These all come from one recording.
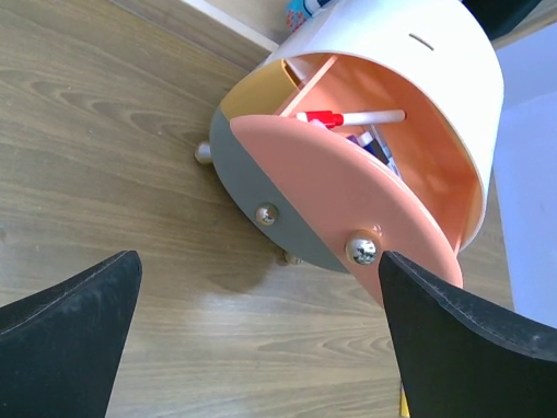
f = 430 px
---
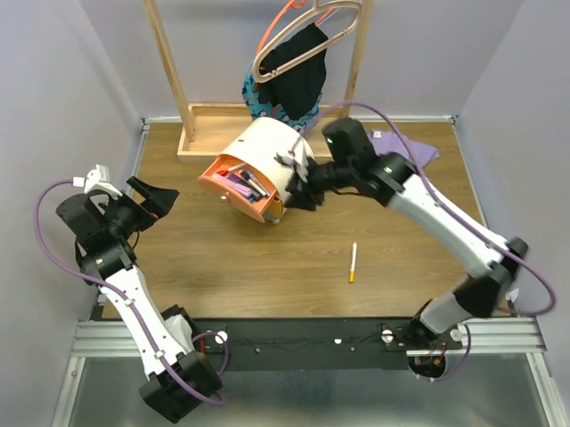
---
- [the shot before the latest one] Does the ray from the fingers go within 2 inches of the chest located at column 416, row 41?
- No.
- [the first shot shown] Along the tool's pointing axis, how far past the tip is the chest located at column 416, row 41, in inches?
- 8.4 inches.
